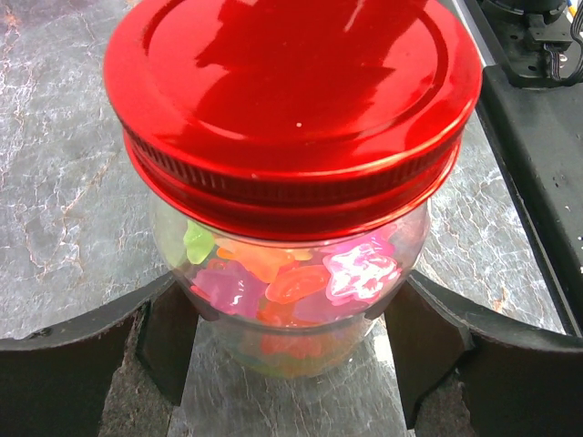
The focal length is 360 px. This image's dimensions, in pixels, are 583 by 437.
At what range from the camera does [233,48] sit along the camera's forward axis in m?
0.061

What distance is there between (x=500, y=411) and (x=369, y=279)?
0.108ft

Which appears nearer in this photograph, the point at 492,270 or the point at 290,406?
the point at 290,406

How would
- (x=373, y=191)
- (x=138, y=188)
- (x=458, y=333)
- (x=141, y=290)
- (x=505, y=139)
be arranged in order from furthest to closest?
(x=505, y=139) > (x=138, y=188) > (x=141, y=290) > (x=458, y=333) > (x=373, y=191)

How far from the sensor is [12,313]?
0.167 m

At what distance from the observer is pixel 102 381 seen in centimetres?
7.0

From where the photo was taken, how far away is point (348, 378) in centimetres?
15.3

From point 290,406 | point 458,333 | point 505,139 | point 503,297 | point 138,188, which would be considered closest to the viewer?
point 458,333

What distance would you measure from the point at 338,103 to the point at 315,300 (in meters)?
0.039

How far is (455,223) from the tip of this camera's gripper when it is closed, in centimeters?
10.2

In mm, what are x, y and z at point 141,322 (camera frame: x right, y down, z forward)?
(-38, 25, 87)

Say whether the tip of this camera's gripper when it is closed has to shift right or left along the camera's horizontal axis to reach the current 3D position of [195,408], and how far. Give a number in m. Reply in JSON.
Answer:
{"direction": "left", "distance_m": 0.040}

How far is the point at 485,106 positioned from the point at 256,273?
0.857 feet

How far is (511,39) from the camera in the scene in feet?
0.924

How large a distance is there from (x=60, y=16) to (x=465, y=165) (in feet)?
1.145

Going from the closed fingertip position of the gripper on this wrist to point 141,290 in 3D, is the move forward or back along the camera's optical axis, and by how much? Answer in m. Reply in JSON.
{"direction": "back", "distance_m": 0.045}

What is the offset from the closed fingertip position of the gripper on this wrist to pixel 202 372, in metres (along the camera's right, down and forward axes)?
(-0.039, 0.048, 0.005)

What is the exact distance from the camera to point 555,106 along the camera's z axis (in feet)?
0.819

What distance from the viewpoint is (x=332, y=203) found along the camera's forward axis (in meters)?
0.048

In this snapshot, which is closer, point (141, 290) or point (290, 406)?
point (141, 290)

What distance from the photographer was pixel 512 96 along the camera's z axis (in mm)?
255

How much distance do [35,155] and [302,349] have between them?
218mm

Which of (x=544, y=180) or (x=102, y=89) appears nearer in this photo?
(x=544, y=180)

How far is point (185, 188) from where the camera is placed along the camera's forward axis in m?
0.051

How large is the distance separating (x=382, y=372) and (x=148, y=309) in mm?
107

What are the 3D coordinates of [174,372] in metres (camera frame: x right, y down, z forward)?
(-0.037, 0.047, 0.108)

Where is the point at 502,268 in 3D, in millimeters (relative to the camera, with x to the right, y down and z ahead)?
(106, 25, 182)
